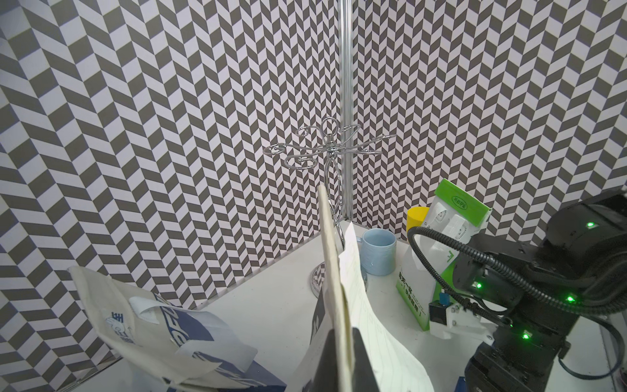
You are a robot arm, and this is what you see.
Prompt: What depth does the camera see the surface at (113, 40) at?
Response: 0.33 m

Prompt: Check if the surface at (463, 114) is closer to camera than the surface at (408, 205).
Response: Yes

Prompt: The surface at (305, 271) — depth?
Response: 0.62 m

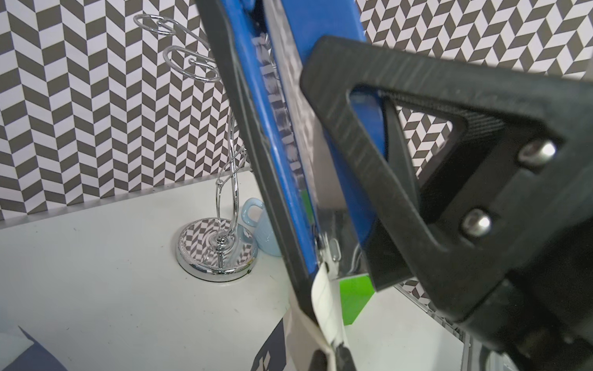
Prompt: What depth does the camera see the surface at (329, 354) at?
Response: 0.08 m

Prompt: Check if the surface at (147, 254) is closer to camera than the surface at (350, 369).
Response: No

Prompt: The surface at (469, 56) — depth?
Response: 0.49 m

